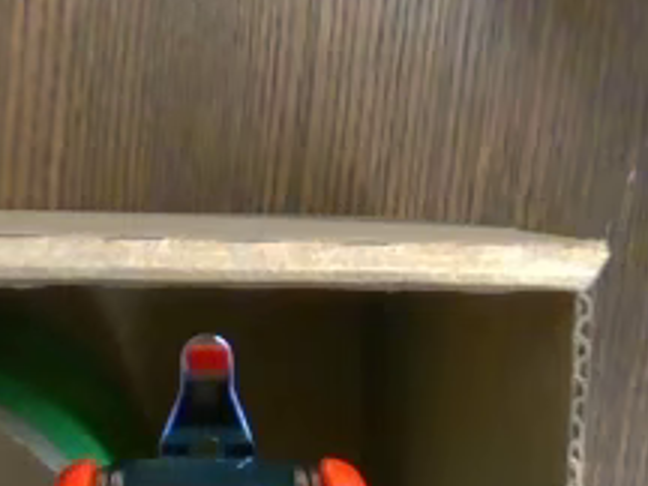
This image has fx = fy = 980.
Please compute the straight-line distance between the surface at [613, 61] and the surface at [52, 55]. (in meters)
About 0.10 meters
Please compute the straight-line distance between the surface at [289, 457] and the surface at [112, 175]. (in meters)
About 0.06 meters
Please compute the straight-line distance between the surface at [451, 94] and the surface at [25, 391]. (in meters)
About 0.10 meters
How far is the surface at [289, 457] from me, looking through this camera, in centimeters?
About 18 centimeters
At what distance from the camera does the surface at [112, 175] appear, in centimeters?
About 18 centimeters
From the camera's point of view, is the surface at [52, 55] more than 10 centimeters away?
Yep
